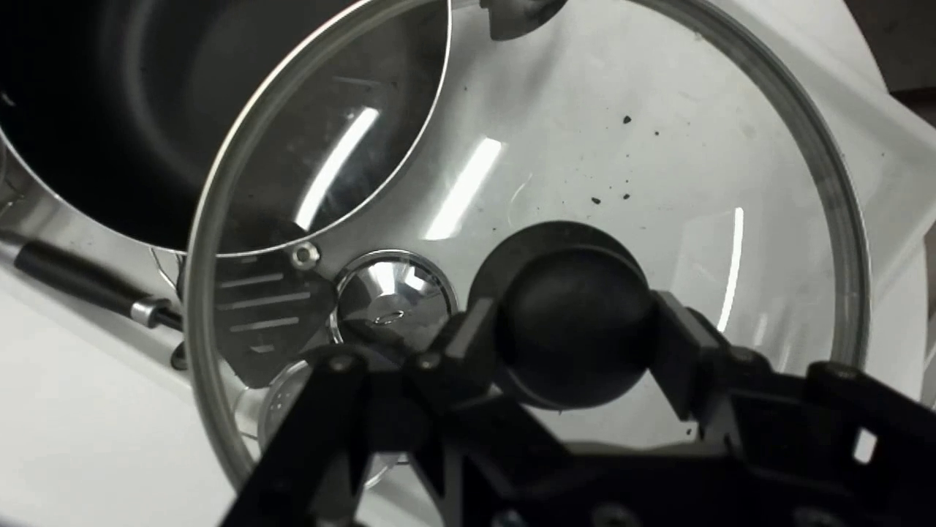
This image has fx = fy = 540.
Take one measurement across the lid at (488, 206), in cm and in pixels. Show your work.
Actual size ≈ 24.4 cm
Endpoints: (188, 264), (833, 141)
Size in the image = √((833 − 188)² + (264 − 141)²) = 657 px
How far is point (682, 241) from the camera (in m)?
0.418
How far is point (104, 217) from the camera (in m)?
0.320
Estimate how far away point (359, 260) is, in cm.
40.3
